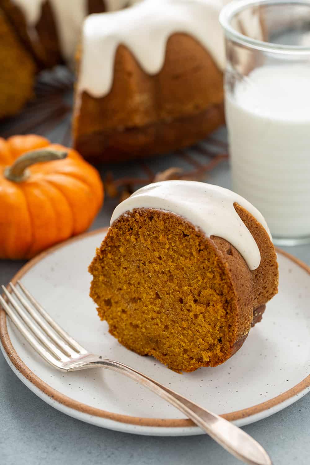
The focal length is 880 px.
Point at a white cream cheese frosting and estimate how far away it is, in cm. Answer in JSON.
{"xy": [201, 211], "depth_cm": 38.5}
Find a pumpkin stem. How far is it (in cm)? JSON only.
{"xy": [29, 160], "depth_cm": 49.8}
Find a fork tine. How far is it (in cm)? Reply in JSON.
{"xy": [43, 324], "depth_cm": 42.7}
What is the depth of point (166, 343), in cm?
41.4
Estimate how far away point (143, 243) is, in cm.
40.3
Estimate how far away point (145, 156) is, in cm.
60.5
